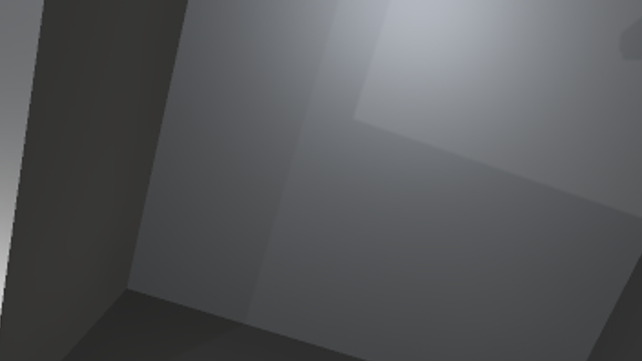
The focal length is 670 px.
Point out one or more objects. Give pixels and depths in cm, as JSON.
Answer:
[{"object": "bin", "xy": [445, 206], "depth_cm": 19.6}]

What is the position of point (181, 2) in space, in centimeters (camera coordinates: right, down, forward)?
(-3.5, -4.5, 18.4)

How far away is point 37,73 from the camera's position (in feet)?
0.399

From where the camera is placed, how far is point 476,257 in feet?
0.654

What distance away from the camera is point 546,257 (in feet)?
0.645

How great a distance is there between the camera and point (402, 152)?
19.3 cm

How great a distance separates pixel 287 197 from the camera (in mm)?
202

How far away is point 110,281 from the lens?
0.198 metres

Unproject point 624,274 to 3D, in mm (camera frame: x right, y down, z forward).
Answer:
(93, 28, 195)

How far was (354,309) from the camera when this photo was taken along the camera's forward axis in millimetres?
210

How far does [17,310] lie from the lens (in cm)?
14.3
